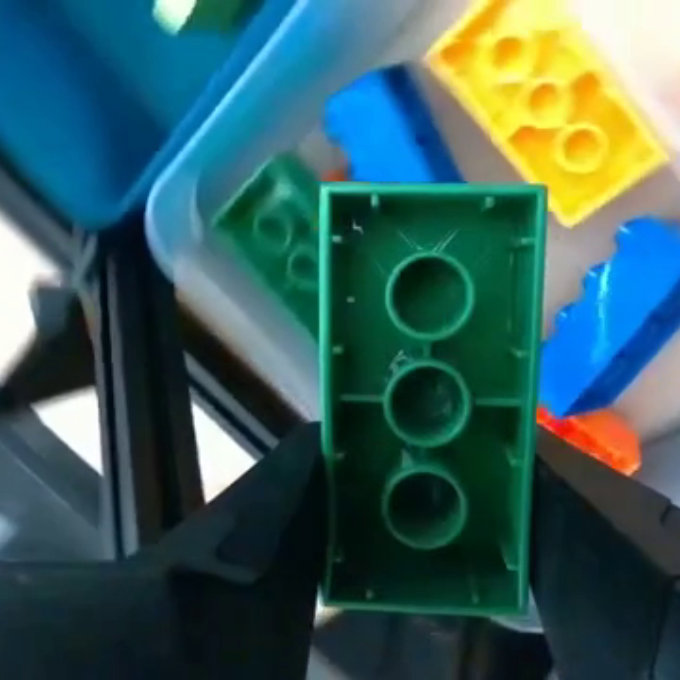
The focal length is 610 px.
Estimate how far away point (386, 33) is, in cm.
19.2
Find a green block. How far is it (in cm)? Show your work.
Pixel: (429, 246)
Edge pixels: (424, 610), (433, 183)
Size in the image = √((433 − 424)² + (610 − 183)²) = 427 px
True size ≈ 6.1 cm
Distance from the camera = focal length × true size / size in the image = 610 × 6.1 / 427 = 8.7 cm
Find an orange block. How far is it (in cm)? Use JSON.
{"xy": [597, 433], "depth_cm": 20.9}
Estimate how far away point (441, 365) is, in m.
0.086
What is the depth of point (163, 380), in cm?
17.5
